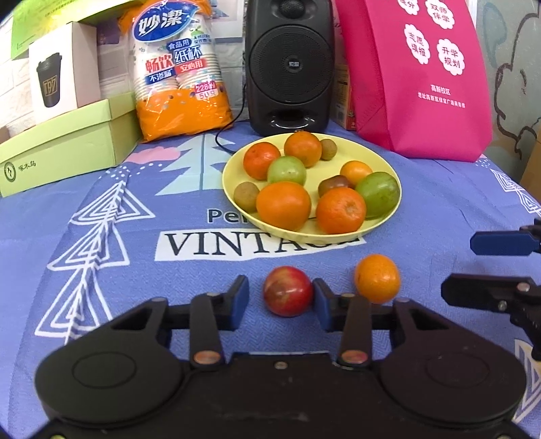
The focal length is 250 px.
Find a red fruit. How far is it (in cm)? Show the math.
Position in the image: (288, 290)
Edge pixels: (287, 266), (287, 317)
Apparent span = 317 - 266 = 51 px
Physical span ≈ 3.0 cm
Distance from the camera = focal length · physical span / apparent span = 250 · 3.0 / 51 = 14.7 cm
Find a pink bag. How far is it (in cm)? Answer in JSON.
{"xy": [416, 74], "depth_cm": 28.8}
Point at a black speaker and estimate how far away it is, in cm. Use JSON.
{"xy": [289, 64], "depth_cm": 29.6}
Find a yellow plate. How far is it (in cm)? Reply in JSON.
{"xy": [344, 151], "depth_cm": 30.9}
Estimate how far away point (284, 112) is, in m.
0.345
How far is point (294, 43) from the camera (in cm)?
27.8
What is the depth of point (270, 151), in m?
0.254
